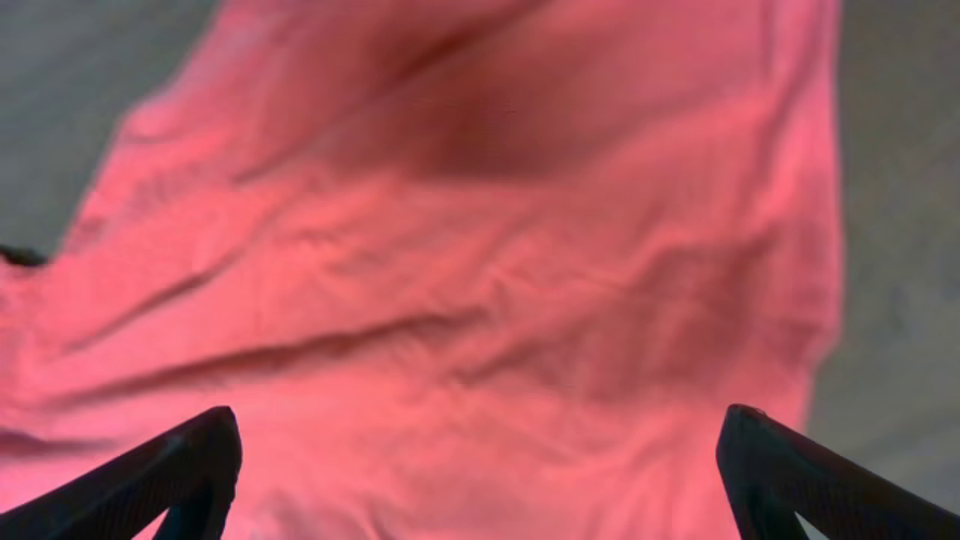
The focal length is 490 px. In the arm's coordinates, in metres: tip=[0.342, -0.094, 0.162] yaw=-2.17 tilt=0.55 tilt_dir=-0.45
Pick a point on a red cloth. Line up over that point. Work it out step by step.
Red cloth: at (455, 239)
Where the gripper would land: (505, 369)
Error right in the picture ≈ -0.027 m
Error up in the picture ≈ 0.071 m
Picture right, in the arm's axes = (cos(yaw), sin(yaw)) = (cos(-2.17), sin(-2.17)) = (-0.564, -0.826)
Picture up, in the arm's axes = (-sin(yaw), cos(yaw)) = (0.826, -0.564)
Move = error right × picture right + error up × picture up = -0.027 × (-0.564, -0.826) + 0.071 × (0.826, -0.564) = (0.074, -0.018) m
Goal = tip + move = (0.342, -0.094) + (0.074, -0.018) = (0.416, -0.112) m
Distance to move = √(0.074² + (-0.018)²) = 0.076 m
Lined up before moving (within 0.02 m)? 0.076 ≥ 0.02, so no
